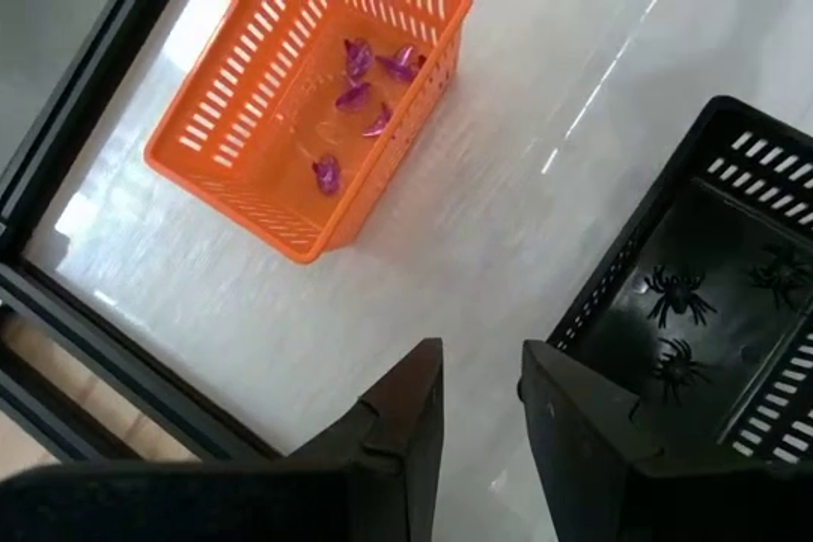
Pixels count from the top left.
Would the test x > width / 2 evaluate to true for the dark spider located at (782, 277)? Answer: yes
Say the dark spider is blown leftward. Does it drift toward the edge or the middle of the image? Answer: the middle
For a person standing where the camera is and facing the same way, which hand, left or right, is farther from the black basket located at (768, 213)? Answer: left
